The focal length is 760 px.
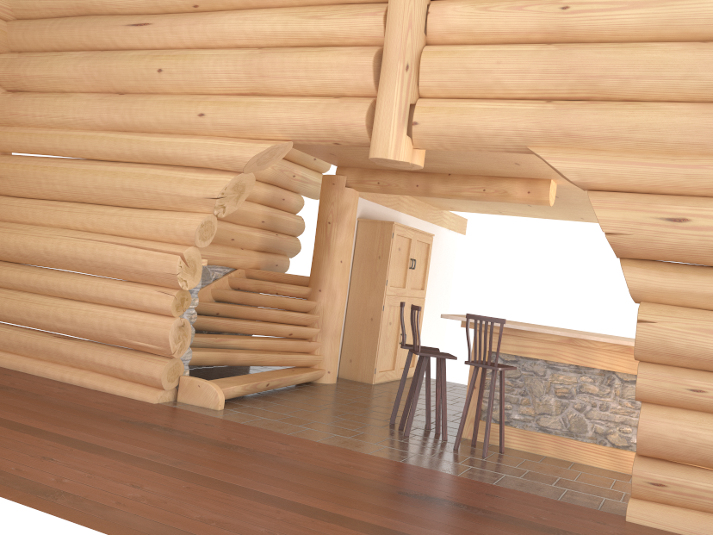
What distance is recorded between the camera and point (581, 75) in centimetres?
617

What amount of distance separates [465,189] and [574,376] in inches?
126

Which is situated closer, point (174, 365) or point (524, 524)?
point (524, 524)

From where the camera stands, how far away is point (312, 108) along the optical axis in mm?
7154

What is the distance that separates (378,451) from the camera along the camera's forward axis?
6.86m

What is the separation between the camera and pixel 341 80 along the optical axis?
708 cm

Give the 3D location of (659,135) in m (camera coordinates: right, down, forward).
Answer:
(2.30, -1.00, 5.90)

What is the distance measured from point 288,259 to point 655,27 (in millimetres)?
7191

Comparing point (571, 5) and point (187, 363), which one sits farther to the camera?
point (187, 363)

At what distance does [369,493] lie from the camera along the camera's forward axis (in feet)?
18.1

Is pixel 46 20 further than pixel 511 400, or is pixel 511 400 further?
pixel 46 20

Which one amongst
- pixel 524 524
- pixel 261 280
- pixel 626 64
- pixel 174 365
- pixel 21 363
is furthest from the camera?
pixel 261 280

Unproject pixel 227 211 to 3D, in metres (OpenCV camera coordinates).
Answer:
(-1.34, -0.58, 7.93)

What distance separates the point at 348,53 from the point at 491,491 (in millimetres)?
4017

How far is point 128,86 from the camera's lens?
8.20 metres

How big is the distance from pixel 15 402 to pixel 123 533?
3324 mm

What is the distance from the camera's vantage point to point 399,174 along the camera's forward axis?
1036cm

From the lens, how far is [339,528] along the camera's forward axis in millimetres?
4649

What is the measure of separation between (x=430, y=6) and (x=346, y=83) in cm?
101

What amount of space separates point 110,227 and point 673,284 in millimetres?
5614

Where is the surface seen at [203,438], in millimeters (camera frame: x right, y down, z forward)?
(-1299, 1455, 6445)

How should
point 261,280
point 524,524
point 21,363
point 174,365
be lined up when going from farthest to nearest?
point 261,280, point 21,363, point 174,365, point 524,524

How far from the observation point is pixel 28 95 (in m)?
8.77
